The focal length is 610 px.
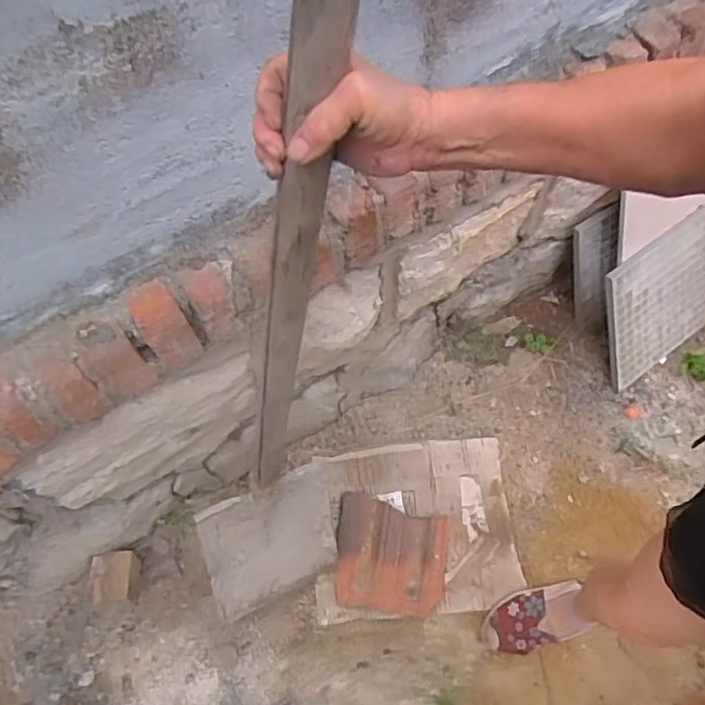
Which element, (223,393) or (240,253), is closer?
(240,253)

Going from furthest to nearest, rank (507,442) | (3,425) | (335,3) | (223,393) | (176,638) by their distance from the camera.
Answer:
(507,442) → (176,638) → (223,393) → (3,425) → (335,3)

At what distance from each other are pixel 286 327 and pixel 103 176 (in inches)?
10.96

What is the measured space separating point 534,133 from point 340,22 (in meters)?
0.145

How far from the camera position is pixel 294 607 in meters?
1.183

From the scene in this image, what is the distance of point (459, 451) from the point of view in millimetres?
1291

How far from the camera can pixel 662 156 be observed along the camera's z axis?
1.254ft

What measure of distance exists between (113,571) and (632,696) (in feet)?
3.215

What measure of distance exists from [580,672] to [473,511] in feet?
1.141

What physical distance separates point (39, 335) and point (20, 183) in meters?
0.223

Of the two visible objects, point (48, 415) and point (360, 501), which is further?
point (360, 501)

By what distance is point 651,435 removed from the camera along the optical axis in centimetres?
135.6

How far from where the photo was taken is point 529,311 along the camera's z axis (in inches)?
59.23

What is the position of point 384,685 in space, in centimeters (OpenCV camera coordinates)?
(6.0, 61.8, 112.8)

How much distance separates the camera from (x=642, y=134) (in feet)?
1.244

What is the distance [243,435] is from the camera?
3.792 feet

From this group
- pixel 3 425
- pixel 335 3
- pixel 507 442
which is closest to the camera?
pixel 335 3

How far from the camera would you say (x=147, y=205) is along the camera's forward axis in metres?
0.708

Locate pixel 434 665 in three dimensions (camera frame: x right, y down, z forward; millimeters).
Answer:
(153, 587, 1142)

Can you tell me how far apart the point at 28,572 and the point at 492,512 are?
2.934 feet

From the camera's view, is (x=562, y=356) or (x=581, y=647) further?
(x=562, y=356)

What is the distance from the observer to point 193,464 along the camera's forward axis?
112.3 cm

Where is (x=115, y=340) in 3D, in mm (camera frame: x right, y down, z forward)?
(-297, -15, 762)
